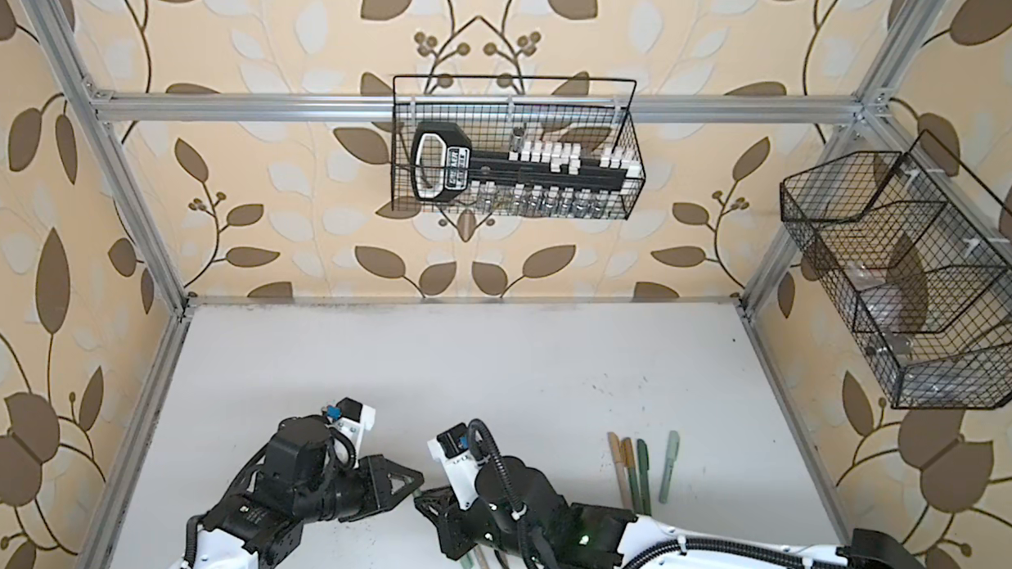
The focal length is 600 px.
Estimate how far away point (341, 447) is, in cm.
71.8
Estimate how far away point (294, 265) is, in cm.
122.0
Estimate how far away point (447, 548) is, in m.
0.689
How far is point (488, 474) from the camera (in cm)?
61.8
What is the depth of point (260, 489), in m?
0.642
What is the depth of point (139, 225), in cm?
113.1
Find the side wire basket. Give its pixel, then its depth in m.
(952, 305), 0.743 m
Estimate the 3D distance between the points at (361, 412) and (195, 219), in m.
0.607
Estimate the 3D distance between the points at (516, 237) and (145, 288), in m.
0.732
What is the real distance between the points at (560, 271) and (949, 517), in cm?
71.5
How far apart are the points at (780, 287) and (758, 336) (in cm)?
10.4
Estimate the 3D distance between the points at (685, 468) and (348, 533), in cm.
55.6
